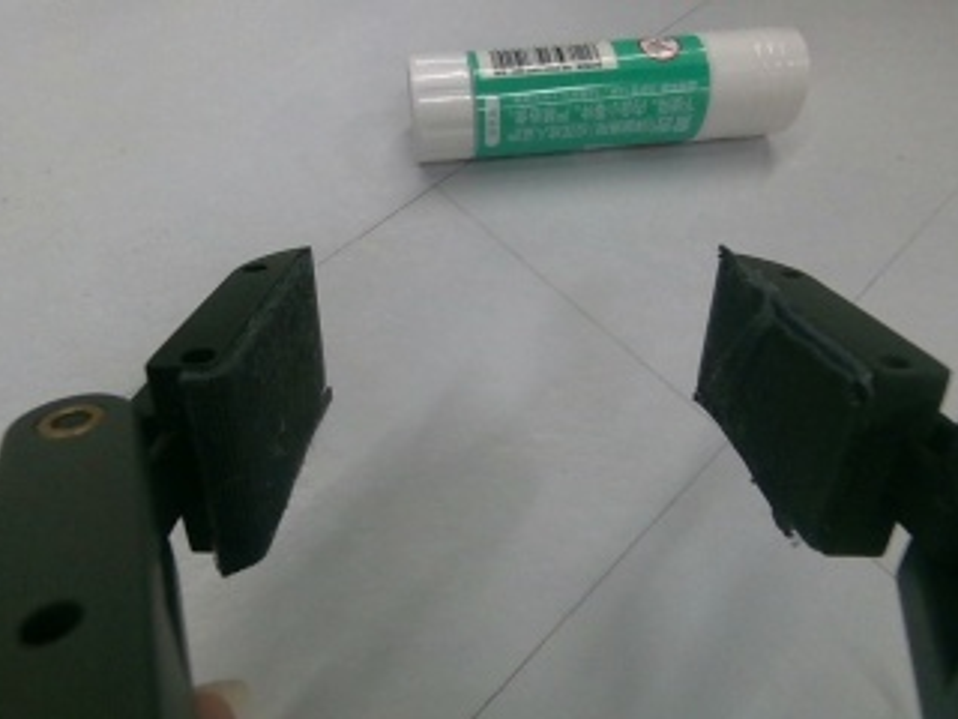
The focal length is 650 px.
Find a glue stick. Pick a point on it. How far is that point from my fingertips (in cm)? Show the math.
Where the fingertips would meet: at (498, 331), depth ~ 10.8 cm
Glue stick: at (684, 88), depth ~ 15.3 cm
Ahead = object depth - fingertip depth = 15.3 - 10.8 = 4.5 cm
Right of the fingertips ~ 4.6 cm
Down from the fingertips ~ -6.0 cm
Distance = sqrt(ahead**2 + right**2 + down**2) = sqrt(4.5**2 + 4.6**2 + (-6.0)**2) = 8.8 cm
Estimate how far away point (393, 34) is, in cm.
19.1
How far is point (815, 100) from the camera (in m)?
0.18
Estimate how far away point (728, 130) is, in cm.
16.2
